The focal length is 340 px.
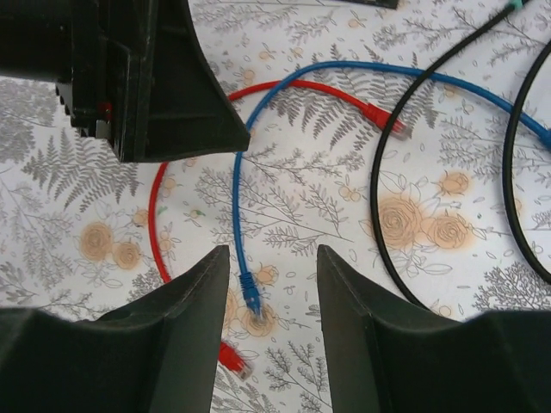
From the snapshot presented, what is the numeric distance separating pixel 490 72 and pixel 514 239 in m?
0.14

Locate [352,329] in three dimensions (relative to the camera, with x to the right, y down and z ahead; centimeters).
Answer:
(1.8, 2.8, 8.0)

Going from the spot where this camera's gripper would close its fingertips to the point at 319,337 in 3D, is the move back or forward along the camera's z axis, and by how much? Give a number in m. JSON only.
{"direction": "forward", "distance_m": 0.128}

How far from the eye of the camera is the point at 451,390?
0.04 m

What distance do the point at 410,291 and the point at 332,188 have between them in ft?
0.34

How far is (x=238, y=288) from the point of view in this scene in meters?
0.30

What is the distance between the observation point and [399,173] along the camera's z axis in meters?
0.28

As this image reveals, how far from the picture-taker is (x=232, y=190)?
31.4 cm

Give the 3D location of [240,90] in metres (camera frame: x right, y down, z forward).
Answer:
(-0.034, -0.115, 0.324)

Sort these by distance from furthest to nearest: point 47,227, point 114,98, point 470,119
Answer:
1. point 47,227
2. point 470,119
3. point 114,98

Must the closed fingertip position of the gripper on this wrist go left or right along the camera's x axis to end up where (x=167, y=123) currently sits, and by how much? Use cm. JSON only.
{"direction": "left", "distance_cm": 5.5}

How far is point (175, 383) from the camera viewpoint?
72mm

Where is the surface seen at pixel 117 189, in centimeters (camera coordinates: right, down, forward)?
(-16.3, -2.1, 34.7)

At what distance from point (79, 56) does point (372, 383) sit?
6.48 inches

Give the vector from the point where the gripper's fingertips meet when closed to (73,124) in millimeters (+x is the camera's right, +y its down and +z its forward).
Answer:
(-92, -59, 6)

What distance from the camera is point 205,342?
0.10 m

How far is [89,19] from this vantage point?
0.460 ft

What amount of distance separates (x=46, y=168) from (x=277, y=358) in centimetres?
32.3

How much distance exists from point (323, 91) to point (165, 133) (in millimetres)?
176

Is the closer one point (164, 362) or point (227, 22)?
point (164, 362)

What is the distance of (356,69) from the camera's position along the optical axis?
30.5cm

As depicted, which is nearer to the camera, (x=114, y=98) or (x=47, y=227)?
(x=114, y=98)

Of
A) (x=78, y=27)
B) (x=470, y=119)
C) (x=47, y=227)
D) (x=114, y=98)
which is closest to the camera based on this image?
(x=78, y=27)

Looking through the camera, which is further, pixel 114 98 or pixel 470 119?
pixel 470 119

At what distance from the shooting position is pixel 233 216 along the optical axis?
0.31 metres

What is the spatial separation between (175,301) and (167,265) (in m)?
0.25

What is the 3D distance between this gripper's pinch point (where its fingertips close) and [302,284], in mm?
147
